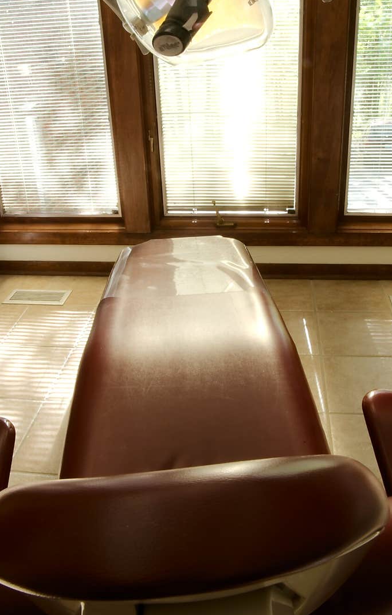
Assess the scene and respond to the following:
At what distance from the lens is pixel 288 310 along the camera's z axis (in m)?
2.98

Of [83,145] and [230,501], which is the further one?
[83,145]

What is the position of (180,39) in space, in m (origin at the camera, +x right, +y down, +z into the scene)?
(-0.03, -0.44, 0.95)

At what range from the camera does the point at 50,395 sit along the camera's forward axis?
249 cm

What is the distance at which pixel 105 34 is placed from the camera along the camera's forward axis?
280 centimetres

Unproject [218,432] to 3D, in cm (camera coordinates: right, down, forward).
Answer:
(5, 27, 129)

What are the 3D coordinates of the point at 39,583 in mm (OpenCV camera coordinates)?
(-165, 291, 638)

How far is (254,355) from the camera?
153 centimetres

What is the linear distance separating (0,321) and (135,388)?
70.9 inches

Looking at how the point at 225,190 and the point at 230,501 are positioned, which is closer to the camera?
the point at 230,501

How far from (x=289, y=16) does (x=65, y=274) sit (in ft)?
6.09

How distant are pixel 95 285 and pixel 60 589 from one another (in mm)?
2744

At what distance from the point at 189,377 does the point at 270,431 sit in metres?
0.26

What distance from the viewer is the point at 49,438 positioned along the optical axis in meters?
2.25

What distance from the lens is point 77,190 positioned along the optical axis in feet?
10.7

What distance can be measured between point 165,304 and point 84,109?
1698 mm

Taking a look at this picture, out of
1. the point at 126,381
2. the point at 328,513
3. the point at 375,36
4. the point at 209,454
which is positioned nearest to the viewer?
the point at 328,513

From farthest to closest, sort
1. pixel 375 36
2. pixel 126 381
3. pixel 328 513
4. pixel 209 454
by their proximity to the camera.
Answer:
pixel 375 36, pixel 126 381, pixel 209 454, pixel 328 513

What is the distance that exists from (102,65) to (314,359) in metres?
1.80

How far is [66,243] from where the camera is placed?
3339 mm

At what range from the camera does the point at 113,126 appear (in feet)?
9.85

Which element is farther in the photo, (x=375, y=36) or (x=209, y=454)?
(x=375, y=36)

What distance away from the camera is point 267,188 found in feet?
10.2
